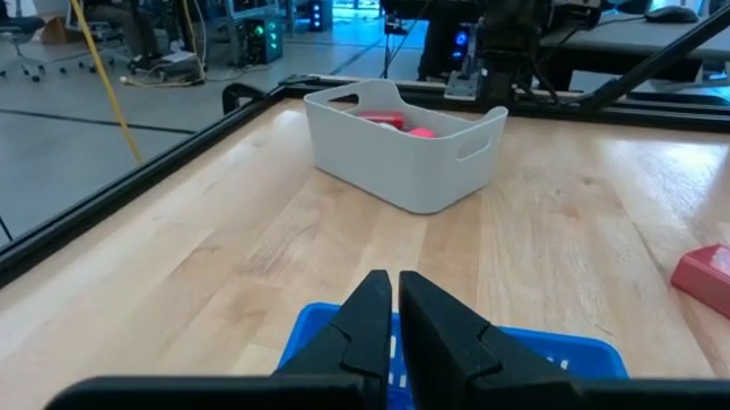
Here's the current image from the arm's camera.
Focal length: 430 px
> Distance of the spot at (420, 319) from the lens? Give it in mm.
82 mm
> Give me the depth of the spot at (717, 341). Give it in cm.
28.5 cm
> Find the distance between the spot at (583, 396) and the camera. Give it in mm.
35 mm
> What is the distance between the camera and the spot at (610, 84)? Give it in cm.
66.2 cm
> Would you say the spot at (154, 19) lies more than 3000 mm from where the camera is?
yes
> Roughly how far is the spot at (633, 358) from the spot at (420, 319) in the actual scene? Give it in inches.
10.2 in
